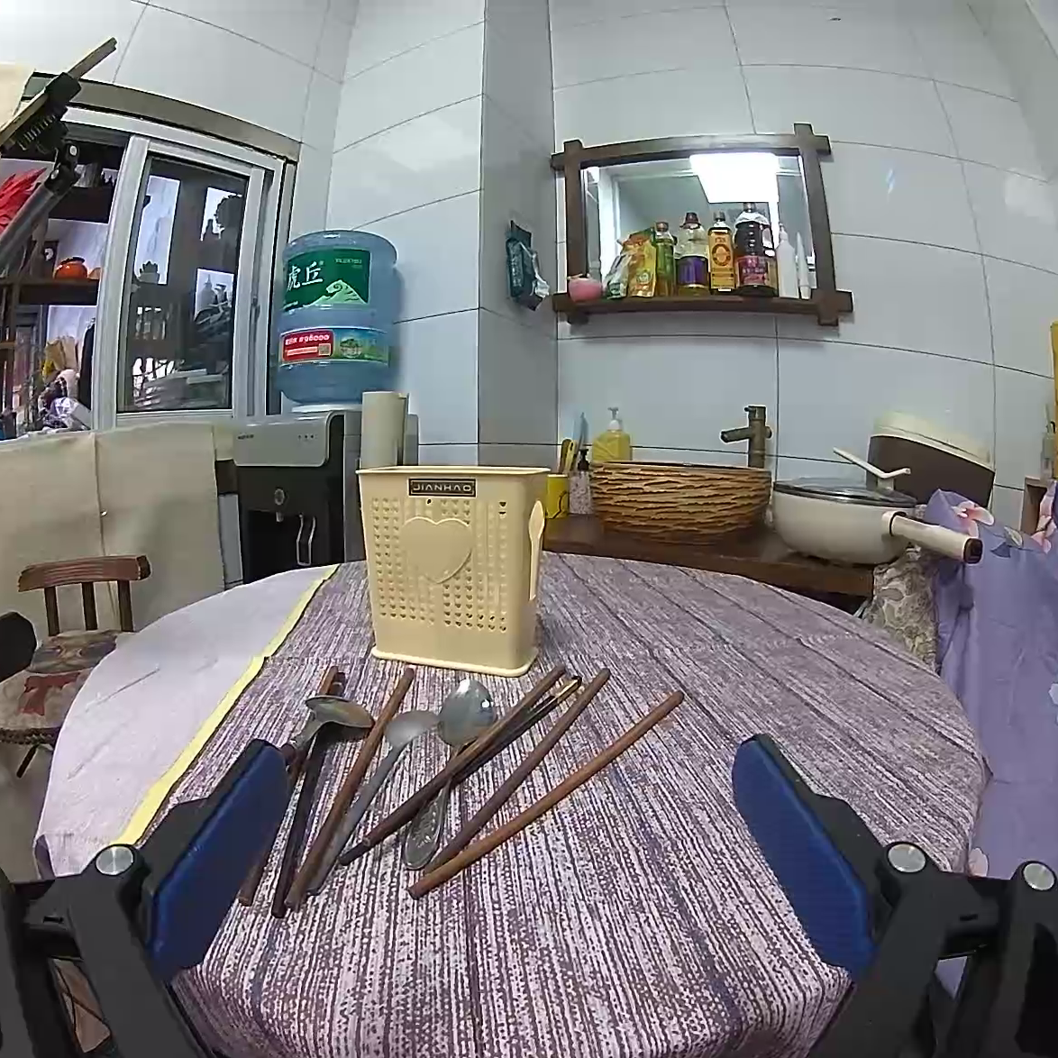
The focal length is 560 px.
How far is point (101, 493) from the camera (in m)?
0.87
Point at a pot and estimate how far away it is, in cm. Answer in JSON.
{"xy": [823, 518], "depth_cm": 80.3}
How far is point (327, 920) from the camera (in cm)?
18.0
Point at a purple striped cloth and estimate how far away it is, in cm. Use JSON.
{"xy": [618, 990], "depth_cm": 15.0}
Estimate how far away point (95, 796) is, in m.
0.23
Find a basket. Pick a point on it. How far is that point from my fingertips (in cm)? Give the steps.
Where the fingertips would meet: at (510, 735), depth ~ 12.9 cm
Basket: at (452, 539), depth ~ 40.7 cm
Forward = object depth - fingertip depth = 40.7 - 12.9 = 27.8 cm
Right of the fingertips ~ -4.0 cm
Down from the fingertips ~ -6.8 cm
Straight-line distance = sqrt(forward**2 + right**2 + down**2) = sqrt(27.8**2 + (-4.0)**2 + (-6.8)**2) = 28.9 cm
